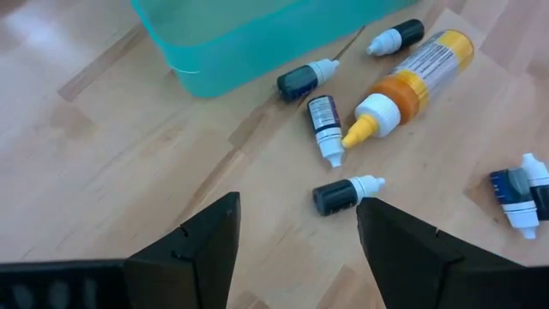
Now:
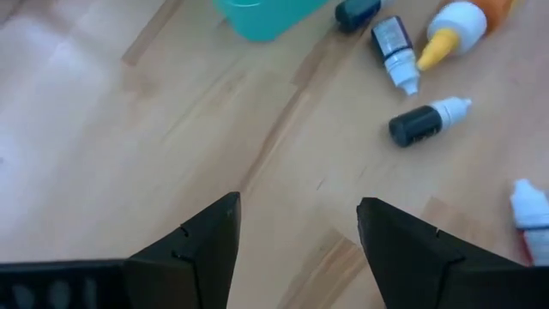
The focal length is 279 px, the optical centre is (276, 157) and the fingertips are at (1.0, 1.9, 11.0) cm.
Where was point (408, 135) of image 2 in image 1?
[327, 206]
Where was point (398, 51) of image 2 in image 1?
[327, 128]
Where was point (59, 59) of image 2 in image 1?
out of view
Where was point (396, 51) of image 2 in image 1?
[326, 127]
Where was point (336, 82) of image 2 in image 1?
[272, 145]
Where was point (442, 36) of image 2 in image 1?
[364, 120]
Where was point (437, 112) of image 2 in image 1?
[353, 188]
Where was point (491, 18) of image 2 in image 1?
[404, 113]
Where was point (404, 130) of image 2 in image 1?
[323, 202]
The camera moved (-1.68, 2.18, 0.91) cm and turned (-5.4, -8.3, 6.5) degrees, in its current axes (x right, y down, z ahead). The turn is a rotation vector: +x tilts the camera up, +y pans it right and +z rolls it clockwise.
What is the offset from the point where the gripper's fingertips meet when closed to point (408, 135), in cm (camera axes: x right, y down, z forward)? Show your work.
Match in image 1: (327, 206)
Lens distortion: small
Without the rotation = (327, 206) rotated by (5.4, 8.3, -6.5) degrees = (373, 172)
Shift in y = 172 - 135 = 37 px
Pixels from centre = 172 - 157 = 15 px
Depth = (focal length * move down - pixels from centre * move ahead) / shift = (279 * 2.18 - 15 * 0.91) / 37 = (608.22 - 13.65) / 37 = 594.57 / 37 = 16.1 cm
Right of the camera = (x - centre x) * depth / focal length = (408 - 276) * 16.1 / 279 = 7.6 cm
Down from the camera = (y - centre y) * depth / focal length = (135 - 157) * 16.1 / 279 = -1.3 cm
Offset = (right, down, depth) - fingertips = (7.6, -1.3, 16.1) - (1.0, 1.9, 11.0) = (6.6, -3.2, 5.1) cm
Between the fingers? no
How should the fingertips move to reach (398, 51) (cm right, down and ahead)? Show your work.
Match in image 1: (327, 128)
Lens distortion: small
Without the rotation = (327, 128) rotated by (5.4, 8.3, -6.5) degrees = (366, 91)
Shift in y = 91 - 51 = 40 px
Pixels from centre = 91 - 157 = -66 px
Depth = (focal length * move down - pixels from centre * move ahead) / shift = (279 * 2.18 - (-66) * 0.91) / 40 = (608.22 - (-60.06)) / 40 = 668.28 / 40 = 16.7 cm
Right of the camera = (x - centre x) * depth / focal length = (398 - 276) * 16.7 / 279 = 7.3 cm
Down from the camera = (y - centre y) * depth / focal length = (51 - 157) * 16.7 / 279 = -6.3 cm
Offset = (right, down, depth) - fingertips = (7.3, -6.3, 16.7) - (1.0, 1.9, 11.0) = (6.3, -8.2, 5.7) cm
Between the fingers? no
